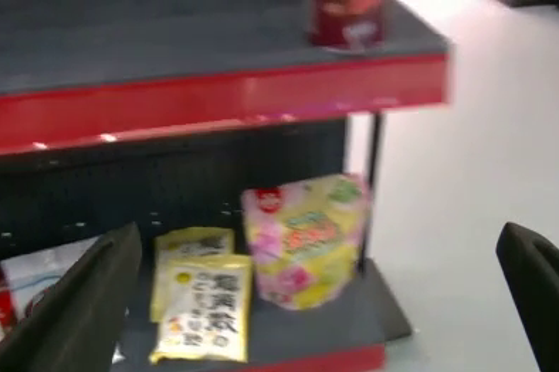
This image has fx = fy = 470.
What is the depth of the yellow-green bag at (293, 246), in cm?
68.0
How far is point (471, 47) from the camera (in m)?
2.720
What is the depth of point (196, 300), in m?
0.714
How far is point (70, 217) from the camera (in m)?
0.795
